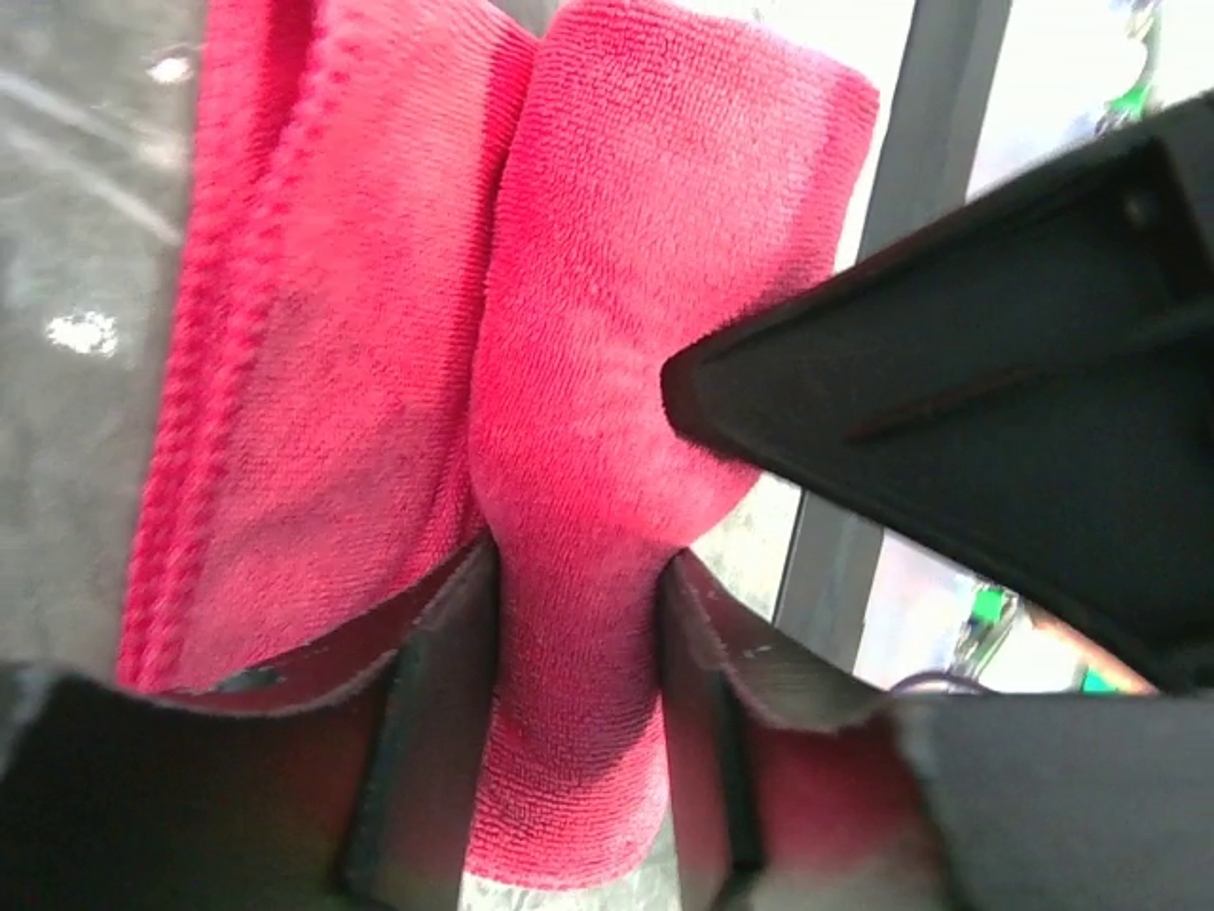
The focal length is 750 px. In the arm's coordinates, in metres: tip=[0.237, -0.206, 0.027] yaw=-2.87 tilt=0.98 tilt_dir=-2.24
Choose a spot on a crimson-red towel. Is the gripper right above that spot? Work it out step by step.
Crimson-red towel: at (689, 150)
Going straight down, the gripper lands at: (513, 523)
Error right in the picture ≈ 0.005 m
Error up in the picture ≈ 0.073 m
Picture right, in the arm's axes = (cos(yaw), sin(yaw)) = (cos(-2.87), sin(-2.87)) = (-0.963, -0.268)
Picture up, in the arm's axes = (-sin(yaw), cos(yaw)) = (0.268, -0.963)
Move = error right × picture right + error up × picture up = 0.005 × (-0.963, -0.268) + 0.073 × (0.268, -0.963) = (0.015, -0.072) m
Target = tip + move = (0.237, -0.206) + (0.015, -0.072) = (0.252, -0.278) m
Length of the move = √(0.015² + (-0.072)²) = 0.074 m
Lined up (within 0.02 m)? 0.074 ≥ 0.02, so no
